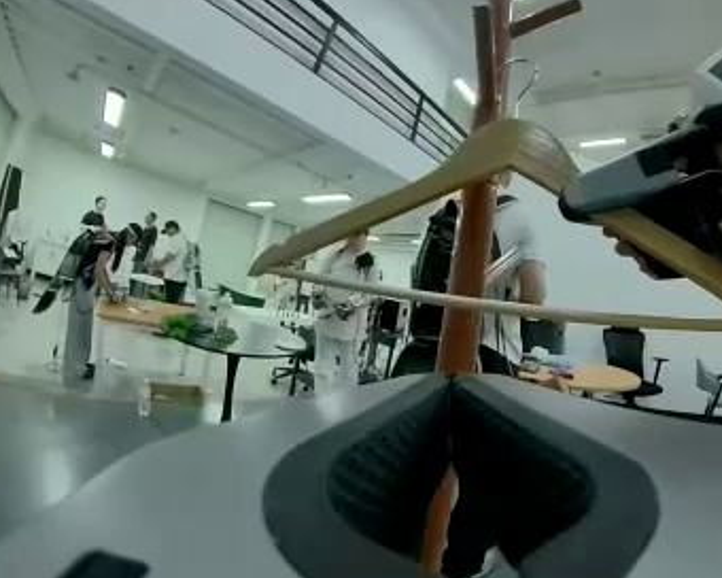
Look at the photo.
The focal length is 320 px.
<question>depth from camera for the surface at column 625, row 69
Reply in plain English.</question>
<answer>About 3.08 meters from the camera.</answer>
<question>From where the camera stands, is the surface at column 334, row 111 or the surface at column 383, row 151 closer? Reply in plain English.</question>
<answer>The surface at column 334, row 111 is closer to the camera.</answer>
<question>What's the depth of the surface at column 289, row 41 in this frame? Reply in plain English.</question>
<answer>The surface at column 289, row 41 sits about 2.62 meters away.</answer>
